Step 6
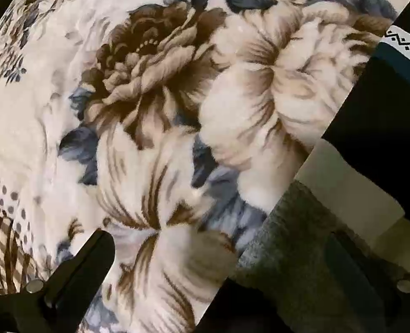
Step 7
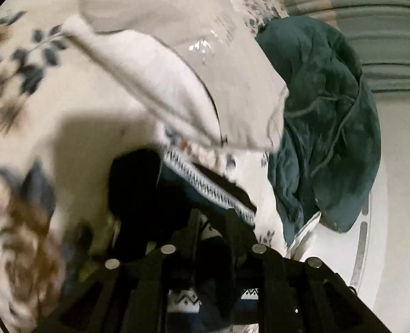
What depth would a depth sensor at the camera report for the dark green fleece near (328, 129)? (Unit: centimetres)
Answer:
52.0
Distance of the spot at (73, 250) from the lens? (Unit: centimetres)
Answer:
13.0
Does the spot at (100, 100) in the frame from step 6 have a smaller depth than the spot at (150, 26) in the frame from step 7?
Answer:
no
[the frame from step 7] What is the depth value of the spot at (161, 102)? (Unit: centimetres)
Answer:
17.9
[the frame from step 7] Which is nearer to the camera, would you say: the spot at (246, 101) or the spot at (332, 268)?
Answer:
spot at (246, 101)
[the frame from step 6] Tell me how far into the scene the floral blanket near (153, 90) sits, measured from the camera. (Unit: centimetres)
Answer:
19.6
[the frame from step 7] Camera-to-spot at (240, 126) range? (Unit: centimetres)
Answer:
20.8
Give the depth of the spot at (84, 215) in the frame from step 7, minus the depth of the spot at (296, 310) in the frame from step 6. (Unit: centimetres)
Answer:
2.1
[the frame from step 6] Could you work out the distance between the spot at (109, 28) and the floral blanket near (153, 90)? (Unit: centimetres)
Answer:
11.4
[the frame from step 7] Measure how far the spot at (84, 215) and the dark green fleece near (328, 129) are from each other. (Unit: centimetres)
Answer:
68.0
